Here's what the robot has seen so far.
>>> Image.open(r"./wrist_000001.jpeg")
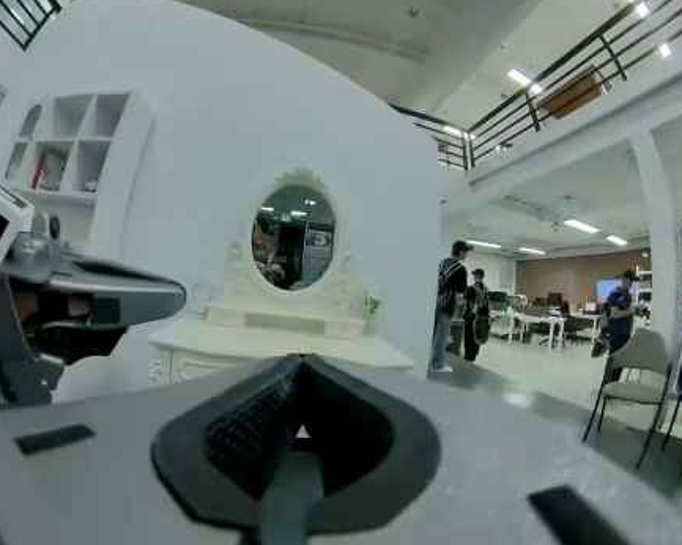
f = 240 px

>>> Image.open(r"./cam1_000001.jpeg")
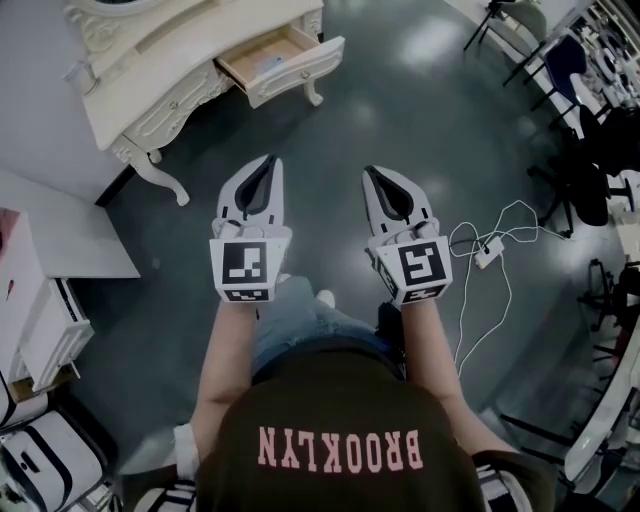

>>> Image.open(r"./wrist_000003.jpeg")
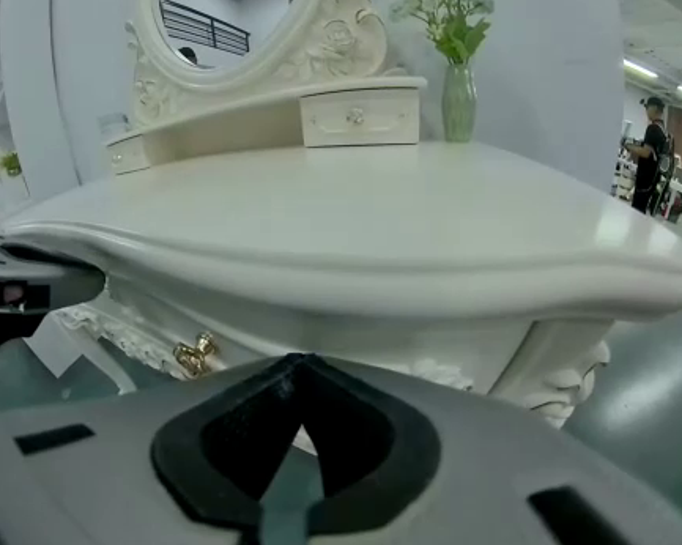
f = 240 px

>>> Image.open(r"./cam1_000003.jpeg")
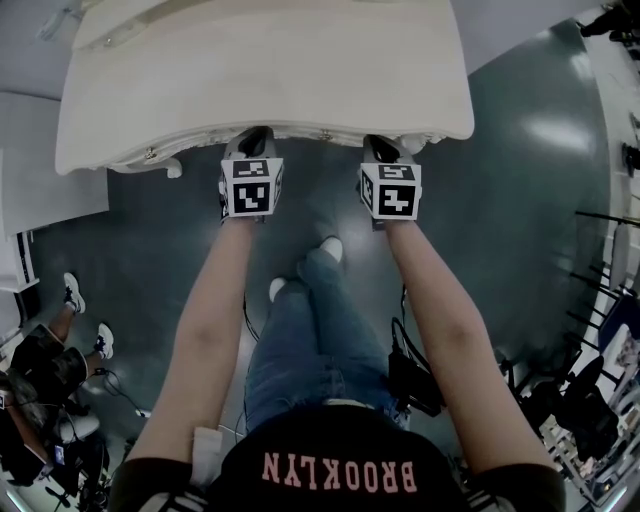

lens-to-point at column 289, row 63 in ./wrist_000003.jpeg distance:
1 ft
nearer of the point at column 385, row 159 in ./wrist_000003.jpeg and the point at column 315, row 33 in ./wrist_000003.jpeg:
the point at column 385, row 159 in ./wrist_000003.jpeg
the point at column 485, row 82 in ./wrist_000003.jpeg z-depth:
1 ft
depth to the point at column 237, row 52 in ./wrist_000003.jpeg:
1 ft
